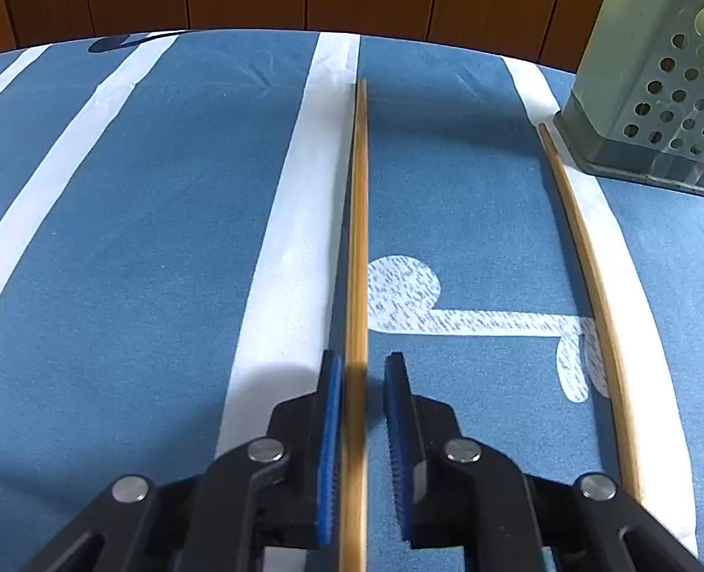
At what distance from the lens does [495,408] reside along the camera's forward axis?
12.8cm

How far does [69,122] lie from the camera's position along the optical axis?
198 mm

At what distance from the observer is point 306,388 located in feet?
0.42

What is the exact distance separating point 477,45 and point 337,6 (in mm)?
448

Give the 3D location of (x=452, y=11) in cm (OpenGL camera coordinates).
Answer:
(29.4, 80.9, -109.9)

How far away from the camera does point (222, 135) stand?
0.639ft

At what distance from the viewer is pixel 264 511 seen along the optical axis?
69 mm

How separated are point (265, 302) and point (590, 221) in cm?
14.8

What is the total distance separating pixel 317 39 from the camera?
0.26 metres

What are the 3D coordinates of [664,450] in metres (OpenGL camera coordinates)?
(0.109, -0.060, -0.118)

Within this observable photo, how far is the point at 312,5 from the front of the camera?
1.10 m

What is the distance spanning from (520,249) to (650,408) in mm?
82

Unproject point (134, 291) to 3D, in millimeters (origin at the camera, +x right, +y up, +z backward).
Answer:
(-76, -3, -141)

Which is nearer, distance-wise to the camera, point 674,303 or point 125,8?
point 674,303

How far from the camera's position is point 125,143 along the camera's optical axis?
0.19 meters

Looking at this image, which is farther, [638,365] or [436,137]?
[436,137]

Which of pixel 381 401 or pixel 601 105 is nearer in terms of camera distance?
pixel 381 401

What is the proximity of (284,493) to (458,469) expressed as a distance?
0.105ft

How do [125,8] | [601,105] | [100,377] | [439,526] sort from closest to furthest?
[439,526]
[100,377]
[601,105]
[125,8]

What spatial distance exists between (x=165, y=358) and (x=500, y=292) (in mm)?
117

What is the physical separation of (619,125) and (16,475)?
0.948 feet

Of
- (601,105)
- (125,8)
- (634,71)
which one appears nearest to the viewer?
(634,71)

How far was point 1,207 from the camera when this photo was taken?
159 mm
